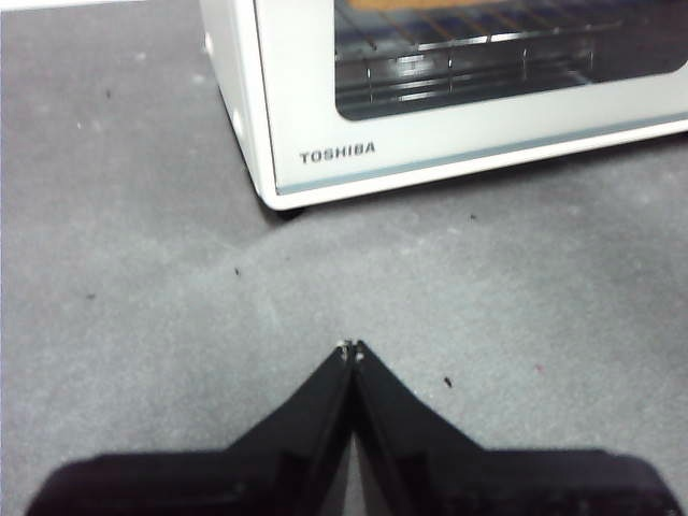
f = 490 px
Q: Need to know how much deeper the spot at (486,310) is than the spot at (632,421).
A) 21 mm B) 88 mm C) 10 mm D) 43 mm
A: D) 43 mm
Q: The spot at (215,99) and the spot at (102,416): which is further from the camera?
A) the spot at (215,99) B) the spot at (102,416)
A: A) the spot at (215,99)
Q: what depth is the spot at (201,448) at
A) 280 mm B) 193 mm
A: B) 193 mm
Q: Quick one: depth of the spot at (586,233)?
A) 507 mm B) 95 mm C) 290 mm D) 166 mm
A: C) 290 mm
